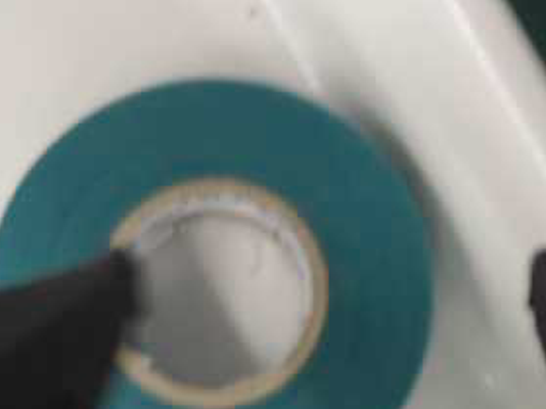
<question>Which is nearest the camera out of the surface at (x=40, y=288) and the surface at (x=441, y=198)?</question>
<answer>The surface at (x=40, y=288).</answer>
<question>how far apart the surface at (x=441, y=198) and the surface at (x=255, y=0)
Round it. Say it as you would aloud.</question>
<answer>Five centimetres.</answer>
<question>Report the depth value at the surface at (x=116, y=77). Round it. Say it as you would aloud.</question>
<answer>Twenty-three centimetres.</answer>
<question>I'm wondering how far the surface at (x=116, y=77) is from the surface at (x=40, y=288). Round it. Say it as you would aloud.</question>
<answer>Eleven centimetres.</answer>
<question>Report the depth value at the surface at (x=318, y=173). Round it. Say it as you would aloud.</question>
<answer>Twenty-two centimetres.</answer>
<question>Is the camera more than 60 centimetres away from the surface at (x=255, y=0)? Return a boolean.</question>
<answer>False</answer>
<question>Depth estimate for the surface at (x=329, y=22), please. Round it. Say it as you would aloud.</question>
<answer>Twenty-three centimetres.</answer>
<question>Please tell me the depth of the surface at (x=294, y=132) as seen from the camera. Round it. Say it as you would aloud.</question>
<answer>Twenty-two centimetres.</answer>
